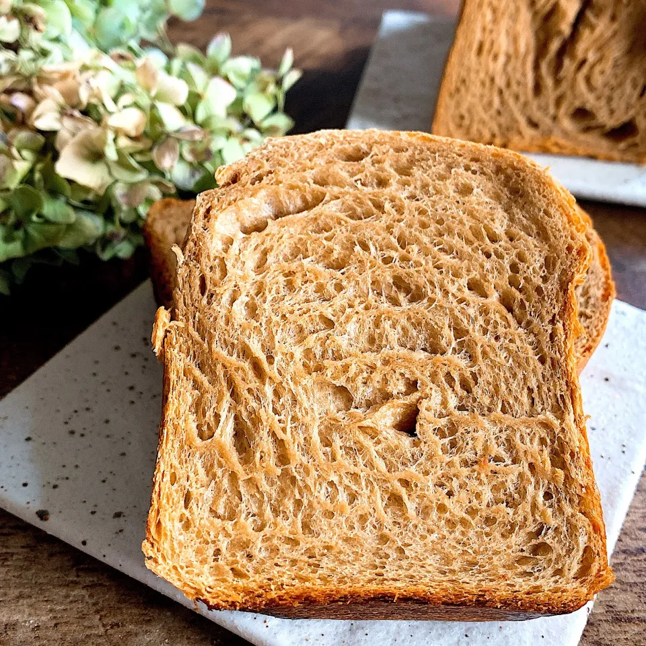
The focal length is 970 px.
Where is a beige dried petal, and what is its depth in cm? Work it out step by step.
Position in the image: (71, 128)
Opposite edges: (54, 143), (88, 116)
Apparent size = √((88 − 54)² + (143 − 116)²) = 43 px
True size ≈ 1.4 cm
Distance = focal length × true size / apparent size = 970 × 1.4 / 43 = 31.6 cm
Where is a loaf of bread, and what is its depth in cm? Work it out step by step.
Position in the image: (378, 386)
Opposite edges: (371, 130), (381, 615)
Apparent size = √((381 − 371)² + (615 − 130)²) = 485 px
True size ≈ 13.8 cm
Distance = focal length × true size / apparent size = 970 × 13.8 / 485 = 27.6 cm
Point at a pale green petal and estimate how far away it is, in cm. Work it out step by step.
Position in the image: (86, 161)
Opposite edges: (81, 132), (92, 190)
Apparent size = √((92 − 81)² + (190 − 132)²) = 59 px
True size ≈ 1.8 cm
Distance = focal length × true size / apparent size = 970 × 1.8 / 59 = 29.6 cm
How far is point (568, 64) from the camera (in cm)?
40.8
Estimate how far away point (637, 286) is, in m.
0.377
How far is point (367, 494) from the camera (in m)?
0.268
